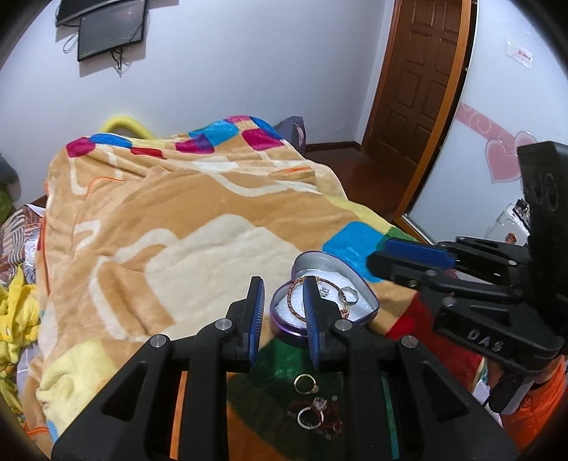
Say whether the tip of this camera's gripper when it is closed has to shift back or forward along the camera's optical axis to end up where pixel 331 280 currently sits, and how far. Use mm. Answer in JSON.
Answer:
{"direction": "forward", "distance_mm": 90}

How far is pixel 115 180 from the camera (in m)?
0.382

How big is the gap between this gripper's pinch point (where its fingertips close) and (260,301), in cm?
3.2

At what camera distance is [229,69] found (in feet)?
3.433

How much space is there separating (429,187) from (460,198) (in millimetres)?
207

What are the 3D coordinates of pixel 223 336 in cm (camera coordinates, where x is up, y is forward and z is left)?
(-3.9, 7.1, 2.2)

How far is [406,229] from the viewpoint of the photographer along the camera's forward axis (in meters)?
1.194

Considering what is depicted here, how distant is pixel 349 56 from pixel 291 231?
1.839 meters

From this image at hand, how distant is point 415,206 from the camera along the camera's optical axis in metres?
1.124

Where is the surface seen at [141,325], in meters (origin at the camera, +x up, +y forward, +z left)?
(-0.097, 0.170, 0.145)

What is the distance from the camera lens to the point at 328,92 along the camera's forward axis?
151.9cm

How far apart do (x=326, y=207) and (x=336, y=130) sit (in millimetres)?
1809

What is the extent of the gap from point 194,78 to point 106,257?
123.5cm

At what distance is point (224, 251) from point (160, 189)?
14.4 centimetres

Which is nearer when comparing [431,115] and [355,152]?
[431,115]

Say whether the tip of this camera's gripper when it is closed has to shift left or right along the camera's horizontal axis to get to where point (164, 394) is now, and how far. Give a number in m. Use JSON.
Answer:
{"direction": "left", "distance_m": 0.038}

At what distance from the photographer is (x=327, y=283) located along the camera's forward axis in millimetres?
217

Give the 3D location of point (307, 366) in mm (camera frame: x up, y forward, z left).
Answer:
(-123, 166, -20)

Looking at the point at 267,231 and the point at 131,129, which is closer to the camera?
the point at 267,231

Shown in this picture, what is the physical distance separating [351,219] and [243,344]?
0.293 meters

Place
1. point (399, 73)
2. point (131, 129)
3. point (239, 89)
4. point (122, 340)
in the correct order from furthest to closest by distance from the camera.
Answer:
point (399, 73), point (239, 89), point (131, 129), point (122, 340)

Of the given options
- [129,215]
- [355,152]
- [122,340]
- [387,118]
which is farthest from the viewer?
[355,152]

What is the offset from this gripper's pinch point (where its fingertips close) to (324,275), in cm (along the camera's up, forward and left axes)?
(-1.4, 9.4, -4.3)

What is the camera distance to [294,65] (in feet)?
3.990

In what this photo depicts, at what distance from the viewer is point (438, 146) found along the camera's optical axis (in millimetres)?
849

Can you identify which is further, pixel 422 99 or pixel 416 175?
pixel 422 99

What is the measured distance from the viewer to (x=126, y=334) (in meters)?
0.152
